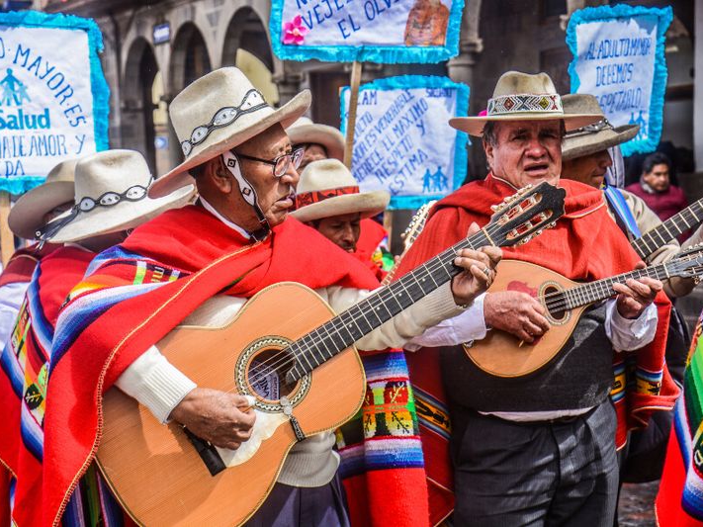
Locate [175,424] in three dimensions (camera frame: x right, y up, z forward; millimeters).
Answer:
(-535, -490, 2760)

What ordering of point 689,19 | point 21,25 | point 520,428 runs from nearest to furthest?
point 520,428 → point 21,25 → point 689,19

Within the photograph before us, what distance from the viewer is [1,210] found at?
5361 mm

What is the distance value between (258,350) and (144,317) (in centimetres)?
36

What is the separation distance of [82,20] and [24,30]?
0.36 meters

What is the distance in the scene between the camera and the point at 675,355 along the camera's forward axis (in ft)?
14.0

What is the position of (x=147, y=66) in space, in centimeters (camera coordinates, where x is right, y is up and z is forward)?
(-564, 545, 2516)

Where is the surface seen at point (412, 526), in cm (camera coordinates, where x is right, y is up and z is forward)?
(21, -88, 303)

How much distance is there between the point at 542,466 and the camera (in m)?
3.33

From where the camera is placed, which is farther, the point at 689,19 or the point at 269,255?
the point at 689,19

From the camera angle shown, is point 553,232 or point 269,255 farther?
point 553,232

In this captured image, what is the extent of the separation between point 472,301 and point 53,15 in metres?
3.84

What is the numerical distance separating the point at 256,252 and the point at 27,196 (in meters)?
2.01

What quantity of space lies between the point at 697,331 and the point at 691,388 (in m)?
0.16

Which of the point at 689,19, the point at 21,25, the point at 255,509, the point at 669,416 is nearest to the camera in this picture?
the point at 255,509

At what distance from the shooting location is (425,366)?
11.6ft

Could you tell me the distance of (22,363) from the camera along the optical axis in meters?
3.63

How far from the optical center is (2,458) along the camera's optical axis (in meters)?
3.59

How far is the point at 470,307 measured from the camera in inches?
118

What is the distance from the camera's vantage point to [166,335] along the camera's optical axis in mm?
2792

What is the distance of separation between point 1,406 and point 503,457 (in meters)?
2.02

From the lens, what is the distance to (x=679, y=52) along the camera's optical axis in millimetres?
11209

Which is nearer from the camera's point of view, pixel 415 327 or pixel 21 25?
pixel 415 327
